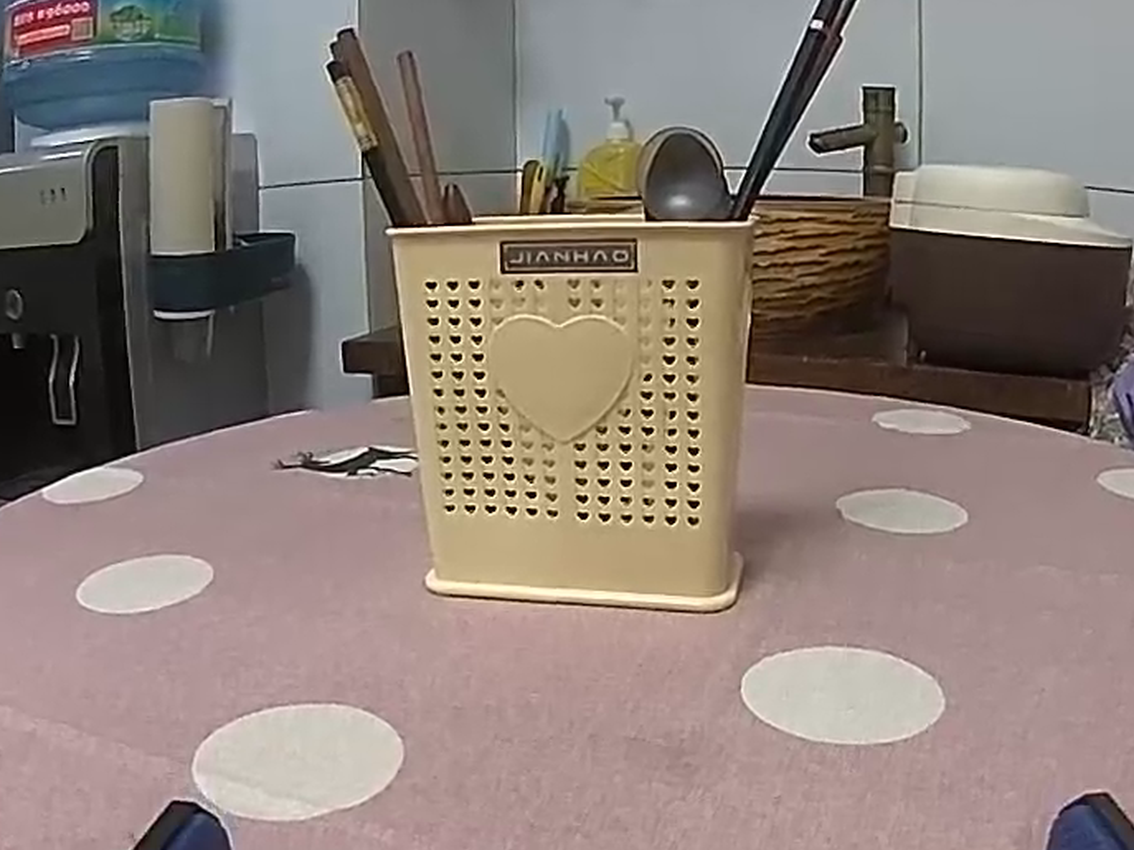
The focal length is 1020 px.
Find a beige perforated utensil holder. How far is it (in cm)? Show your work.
Location: (583, 420)
Edge pixels: (557, 600), (571, 217)
Span in pixels = sqrt((571 - 557)**2 + (600 - 217)**2) = 383 px
Physical span ~ 15.6 cm
Distance from the camera = focal length * physical span / span in pixels = 1020 * 15.6 / 383 = 41.5 cm
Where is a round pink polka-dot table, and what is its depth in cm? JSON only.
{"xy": [637, 807], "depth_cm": 28.4}
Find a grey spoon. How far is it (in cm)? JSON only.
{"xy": [682, 172], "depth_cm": 39.9}
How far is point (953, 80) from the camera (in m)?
1.220
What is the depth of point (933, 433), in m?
0.679
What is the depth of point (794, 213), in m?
0.961
